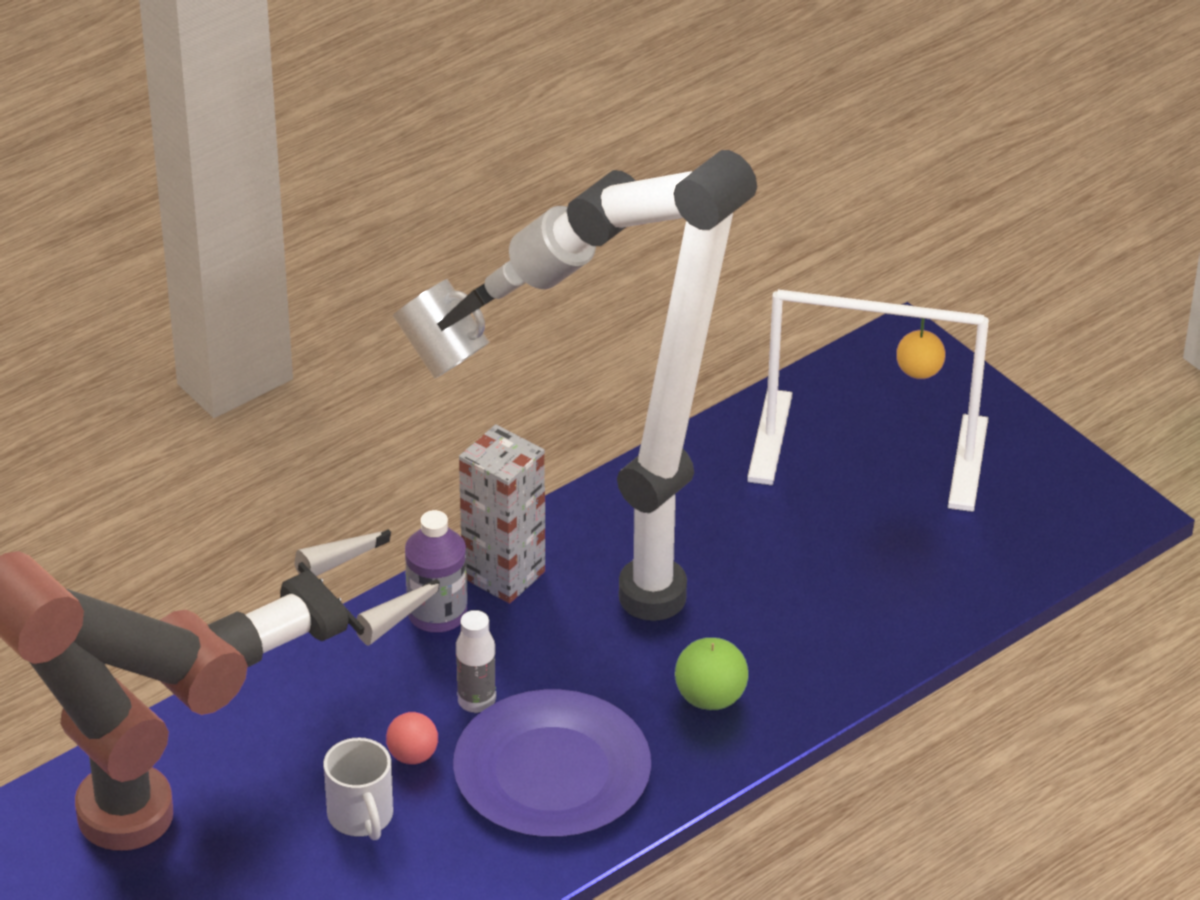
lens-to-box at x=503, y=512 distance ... 4.00 meters.
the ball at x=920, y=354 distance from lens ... 4.14 meters.
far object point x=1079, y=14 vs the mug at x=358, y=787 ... Point x=1079, y=14.
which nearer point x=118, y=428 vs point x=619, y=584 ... Point x=619, y=584.
